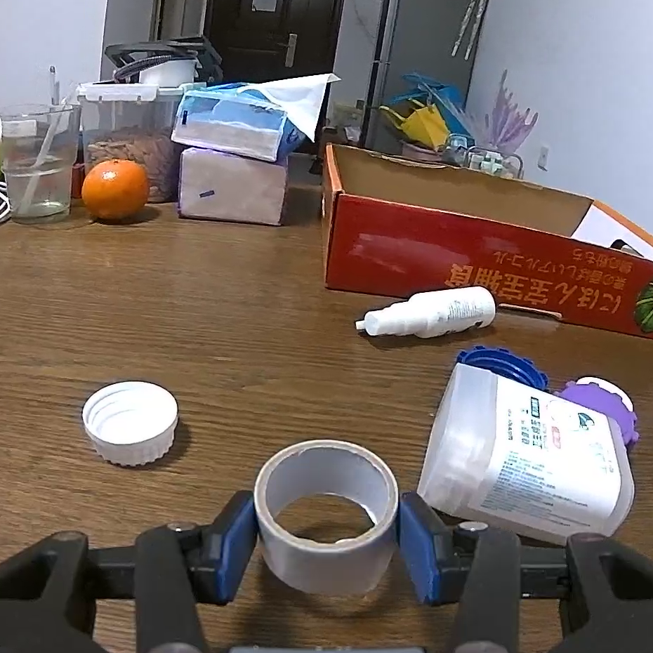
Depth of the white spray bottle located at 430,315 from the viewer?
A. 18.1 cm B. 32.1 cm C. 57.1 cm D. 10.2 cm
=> B
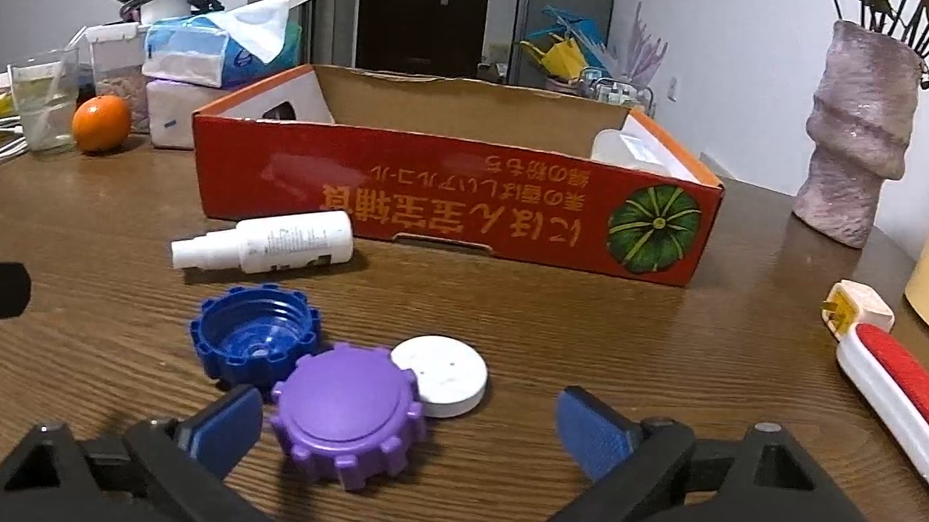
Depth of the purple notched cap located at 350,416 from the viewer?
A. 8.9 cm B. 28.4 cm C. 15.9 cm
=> C
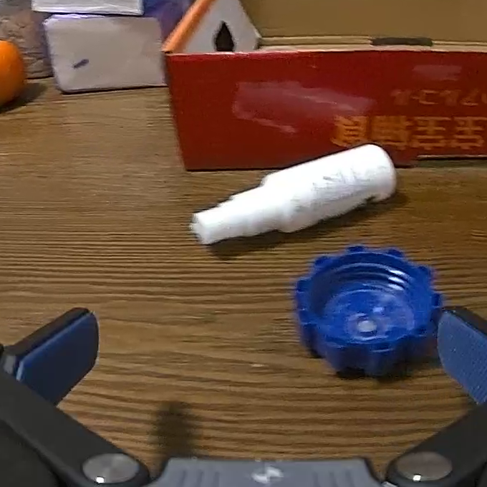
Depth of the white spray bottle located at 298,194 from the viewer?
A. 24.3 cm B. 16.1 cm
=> A
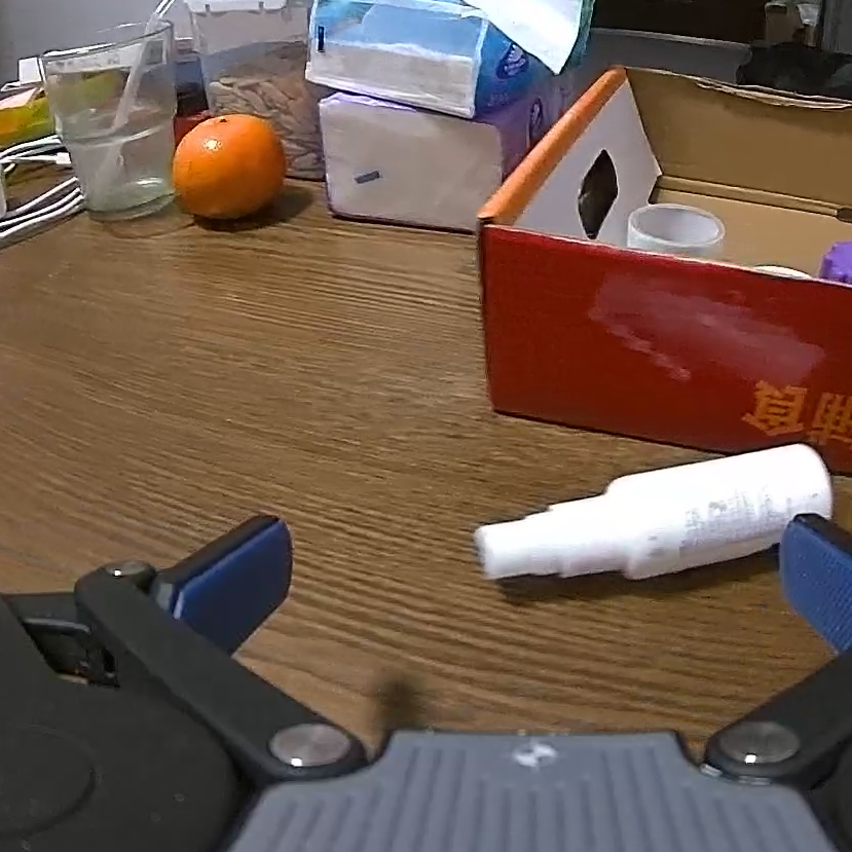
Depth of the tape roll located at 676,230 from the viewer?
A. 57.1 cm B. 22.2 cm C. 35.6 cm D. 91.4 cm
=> C
